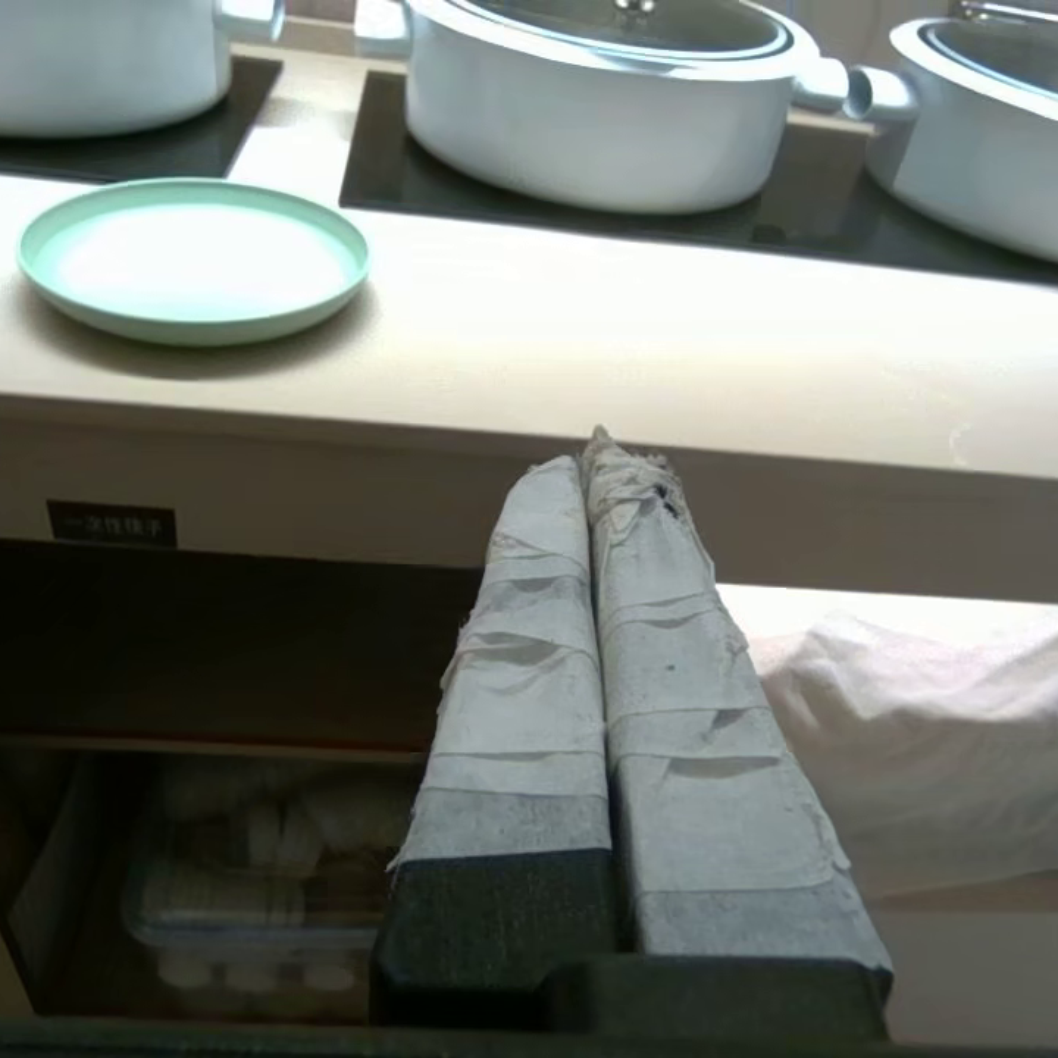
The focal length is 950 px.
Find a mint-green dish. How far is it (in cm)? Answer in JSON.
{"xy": [187, 262], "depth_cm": 58.1}
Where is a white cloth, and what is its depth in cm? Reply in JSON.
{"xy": [1023, 739], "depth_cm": 82.4}
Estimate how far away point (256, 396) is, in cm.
48.3
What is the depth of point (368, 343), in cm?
53.8
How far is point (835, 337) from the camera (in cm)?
62.9
